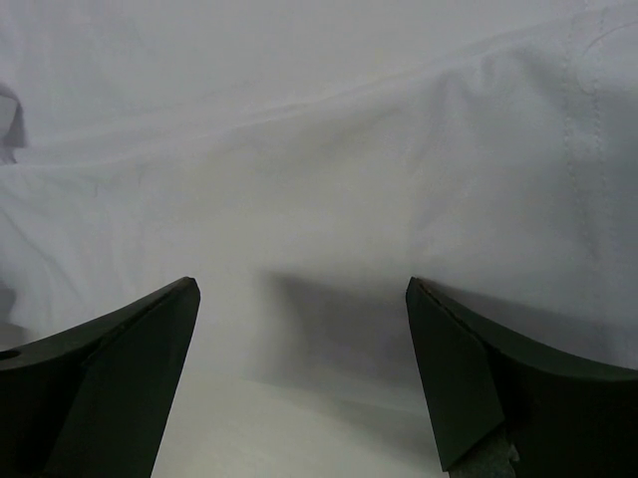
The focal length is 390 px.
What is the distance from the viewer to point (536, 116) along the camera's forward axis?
11.8 cm

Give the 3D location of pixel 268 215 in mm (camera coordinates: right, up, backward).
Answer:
(-23, 13, -178)

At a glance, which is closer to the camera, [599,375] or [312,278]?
[599,375]

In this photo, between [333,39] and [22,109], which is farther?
[22,109]

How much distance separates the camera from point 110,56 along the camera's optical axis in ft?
0.697

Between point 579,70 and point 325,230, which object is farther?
point 325,230

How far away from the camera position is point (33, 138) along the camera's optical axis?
270 millimetres

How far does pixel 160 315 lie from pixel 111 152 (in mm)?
156

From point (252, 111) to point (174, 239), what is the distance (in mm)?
86

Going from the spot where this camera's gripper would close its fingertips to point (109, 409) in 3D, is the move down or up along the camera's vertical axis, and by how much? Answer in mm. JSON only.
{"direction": "down", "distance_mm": 20}

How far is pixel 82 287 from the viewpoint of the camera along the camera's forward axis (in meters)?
0.272

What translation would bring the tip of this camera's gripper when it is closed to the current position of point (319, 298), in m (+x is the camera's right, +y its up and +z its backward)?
(0.006, -0.007, -0.023)

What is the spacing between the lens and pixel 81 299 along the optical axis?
0.276 m

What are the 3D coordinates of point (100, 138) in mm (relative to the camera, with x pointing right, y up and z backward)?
(-130, 63, -230)

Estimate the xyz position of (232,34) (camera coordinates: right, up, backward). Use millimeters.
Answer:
(-38, 92, -169)

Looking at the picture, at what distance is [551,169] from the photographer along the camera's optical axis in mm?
119

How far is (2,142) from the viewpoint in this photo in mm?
295

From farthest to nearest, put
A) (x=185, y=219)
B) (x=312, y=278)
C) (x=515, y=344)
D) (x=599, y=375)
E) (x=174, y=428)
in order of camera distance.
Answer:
(x=174, y=428) → (x=185, y=219) → (x=312, y=278) → (x=515, y=344) → (x=599, y=375)

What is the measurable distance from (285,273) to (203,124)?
0.268ft

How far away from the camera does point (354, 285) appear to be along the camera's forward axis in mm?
162

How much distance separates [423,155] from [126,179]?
17.3 cm

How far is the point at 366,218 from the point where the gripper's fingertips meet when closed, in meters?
0.037

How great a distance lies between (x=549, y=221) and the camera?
122mm

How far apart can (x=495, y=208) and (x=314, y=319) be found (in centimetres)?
8.9

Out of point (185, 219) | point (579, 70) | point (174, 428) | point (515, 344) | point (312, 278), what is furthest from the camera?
point (174, 428)

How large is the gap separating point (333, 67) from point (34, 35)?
0.721 ft

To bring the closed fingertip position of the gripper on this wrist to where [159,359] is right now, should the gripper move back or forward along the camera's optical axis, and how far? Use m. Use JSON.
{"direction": "back", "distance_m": 0.037}
